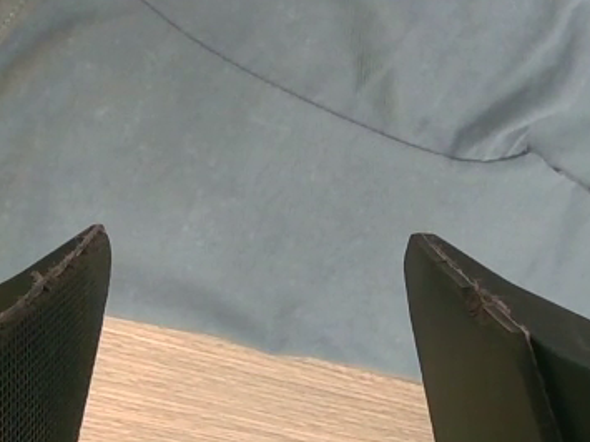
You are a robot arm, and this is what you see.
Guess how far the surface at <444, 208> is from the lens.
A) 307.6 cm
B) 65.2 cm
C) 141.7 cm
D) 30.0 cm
D

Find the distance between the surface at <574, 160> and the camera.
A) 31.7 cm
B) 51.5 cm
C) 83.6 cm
A

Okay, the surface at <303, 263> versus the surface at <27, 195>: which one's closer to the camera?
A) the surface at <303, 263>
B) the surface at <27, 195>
B

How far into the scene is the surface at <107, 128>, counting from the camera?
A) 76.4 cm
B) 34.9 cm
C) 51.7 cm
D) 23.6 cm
D

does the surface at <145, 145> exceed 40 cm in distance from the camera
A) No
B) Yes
A

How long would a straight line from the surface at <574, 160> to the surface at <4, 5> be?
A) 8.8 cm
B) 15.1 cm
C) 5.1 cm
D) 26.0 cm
D

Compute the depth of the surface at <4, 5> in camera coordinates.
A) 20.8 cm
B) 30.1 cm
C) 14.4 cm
A

